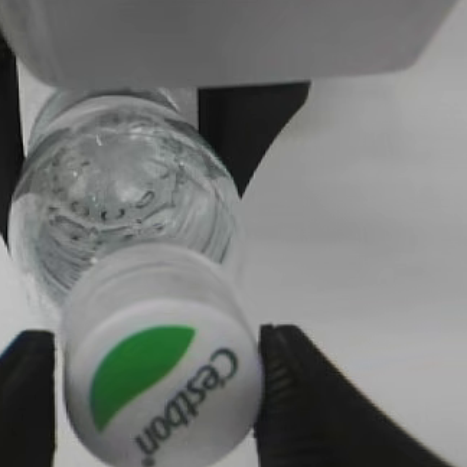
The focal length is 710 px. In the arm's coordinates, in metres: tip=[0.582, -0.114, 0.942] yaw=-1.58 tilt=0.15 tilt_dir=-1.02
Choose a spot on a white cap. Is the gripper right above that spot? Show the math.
White cap: at (162, 358)
Going straight down, the gripper lands at: (161, 383)
Offset right in the image ≈ -0.002 m
Offset up in the image ≈ 0.013 m
Image right, in the arm's axes = (cos(yaw), sin(yaw)) = (cos(-1.58), sin(-1.58)) = (-0.009, -1.000)
Image up, in the arm's axes = (-sin(yaw), cos(yaw)) = (1.000, -0.009)
Move = offset right × image right + offset up × image up = -0.002 × (-0.009, -1.000) + 0.013 × (1.000, -0.009) = (0.013, 0.002) m
Goal = tip + move = (0.582, -0.114) + (0.013, 0.002) = (0.595, -0.112) m
Length of the move = √(0.013² + 0.002²) = 0.013 m
Lined up (within 0.02 m)? 0.013 < 0.02, so yes
